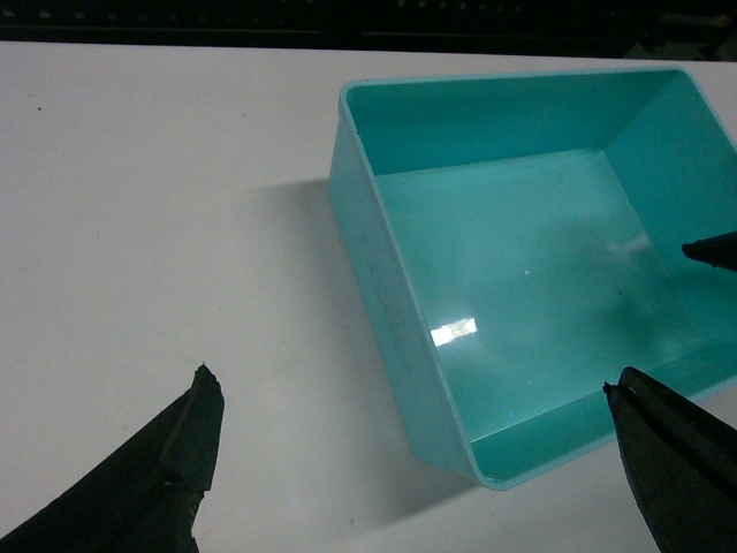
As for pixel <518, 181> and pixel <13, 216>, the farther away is pixel <518, 181>.
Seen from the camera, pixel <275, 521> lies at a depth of 0.273 metres.
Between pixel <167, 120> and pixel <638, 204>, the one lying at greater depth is pixel <638, 204>.
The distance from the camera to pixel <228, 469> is 0.275 metres.
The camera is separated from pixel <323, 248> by 0.343 metres.
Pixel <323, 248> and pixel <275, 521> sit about 0.182 metres from each other.
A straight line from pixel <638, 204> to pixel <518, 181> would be 0.129 metres long.
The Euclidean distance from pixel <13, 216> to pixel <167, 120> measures 0.121 metres.
